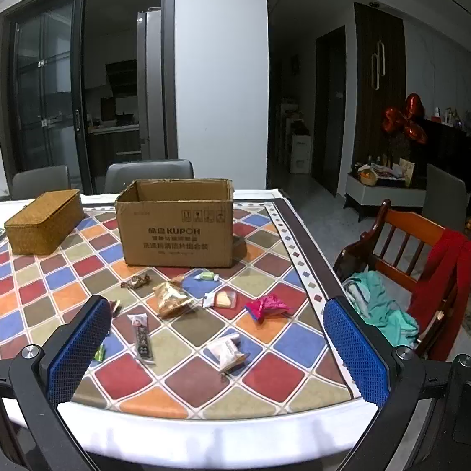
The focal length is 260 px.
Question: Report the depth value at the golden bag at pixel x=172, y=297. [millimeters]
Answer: That's 405 millimeters.

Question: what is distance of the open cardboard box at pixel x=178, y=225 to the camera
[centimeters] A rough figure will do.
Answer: About 48 centimeters.

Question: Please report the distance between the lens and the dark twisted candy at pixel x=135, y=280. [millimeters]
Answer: Somewhere near 465 millimeters.

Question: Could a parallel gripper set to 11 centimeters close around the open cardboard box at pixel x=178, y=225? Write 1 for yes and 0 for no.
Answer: 0

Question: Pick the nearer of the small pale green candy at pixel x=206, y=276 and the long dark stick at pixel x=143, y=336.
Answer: The long dark stick is nearer.

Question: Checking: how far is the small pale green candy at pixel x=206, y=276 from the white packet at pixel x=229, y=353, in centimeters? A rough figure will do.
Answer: Approximately 20 centimeters.

